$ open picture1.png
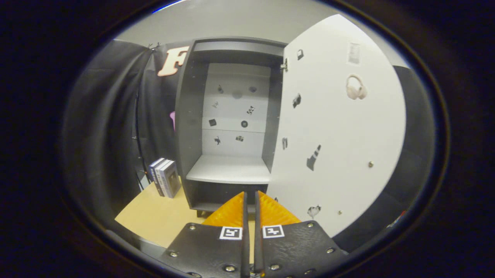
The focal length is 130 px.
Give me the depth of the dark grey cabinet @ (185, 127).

44.1 centimetres.

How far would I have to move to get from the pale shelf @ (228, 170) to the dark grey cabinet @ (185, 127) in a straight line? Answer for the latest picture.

26.8 centimetres.

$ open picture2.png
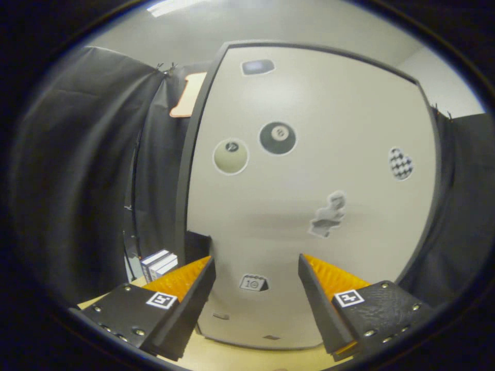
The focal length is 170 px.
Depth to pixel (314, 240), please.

14.2 centimetres.

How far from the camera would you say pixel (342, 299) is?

5.5 centimetres.

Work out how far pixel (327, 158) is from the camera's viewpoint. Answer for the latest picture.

14.2 centimetres.

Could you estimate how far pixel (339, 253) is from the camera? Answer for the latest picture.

13.5 centimetres.

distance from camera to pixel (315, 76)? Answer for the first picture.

20.2 centimetres.

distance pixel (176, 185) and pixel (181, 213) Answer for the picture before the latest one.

23.4 centimetres.

